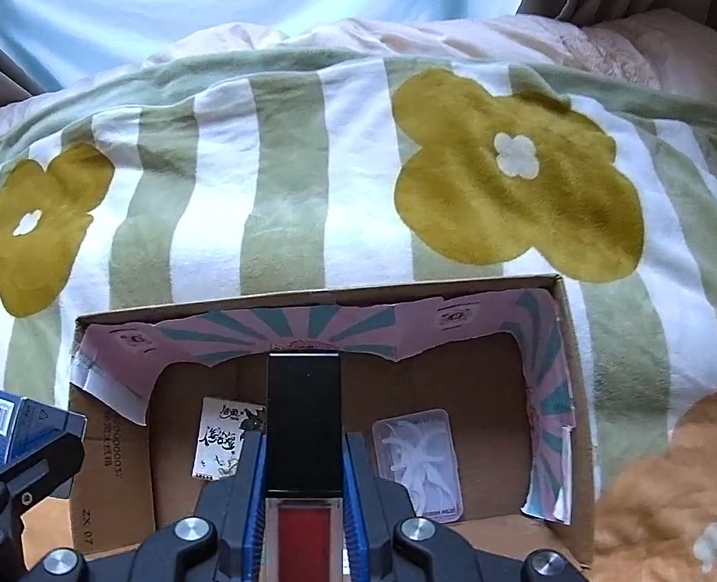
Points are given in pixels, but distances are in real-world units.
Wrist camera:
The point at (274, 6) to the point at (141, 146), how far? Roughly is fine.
49 centimeters.
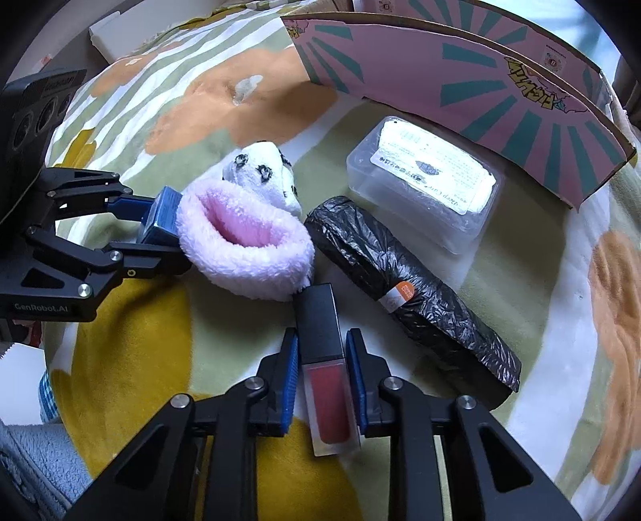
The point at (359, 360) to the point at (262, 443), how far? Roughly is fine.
6 centimeters.
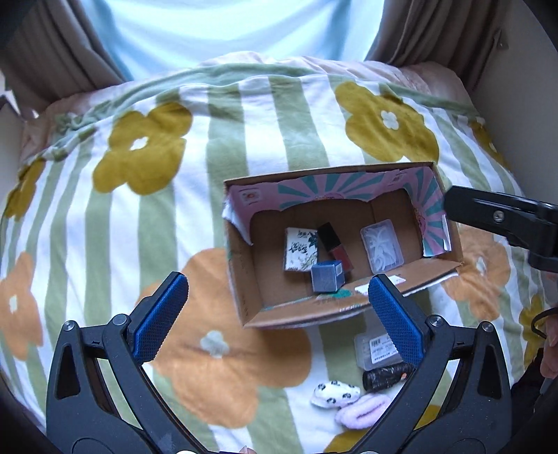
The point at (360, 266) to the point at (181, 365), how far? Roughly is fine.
32 centimeters.
